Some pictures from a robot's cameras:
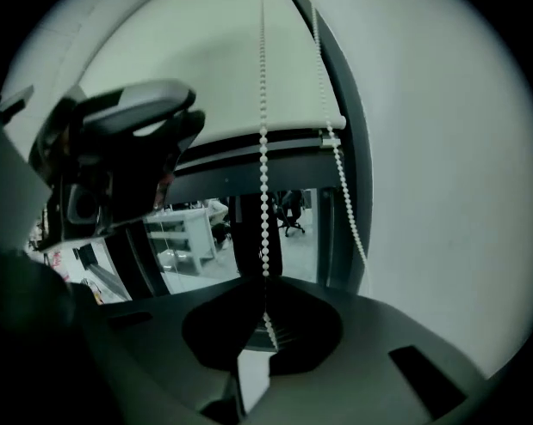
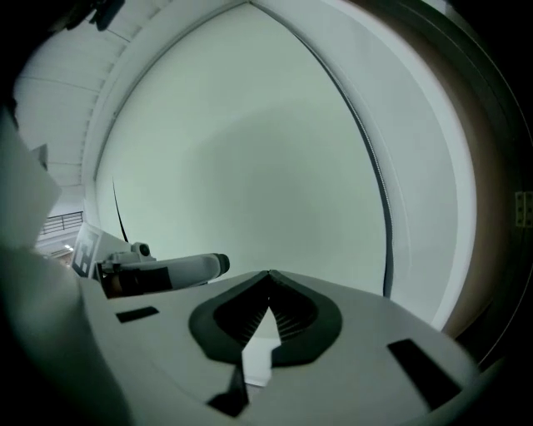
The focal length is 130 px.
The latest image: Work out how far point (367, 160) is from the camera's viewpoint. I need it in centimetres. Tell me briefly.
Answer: Its depth is about 36 cm.
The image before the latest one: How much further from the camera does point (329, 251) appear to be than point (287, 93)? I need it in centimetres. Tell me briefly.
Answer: I'd say 19 cm.
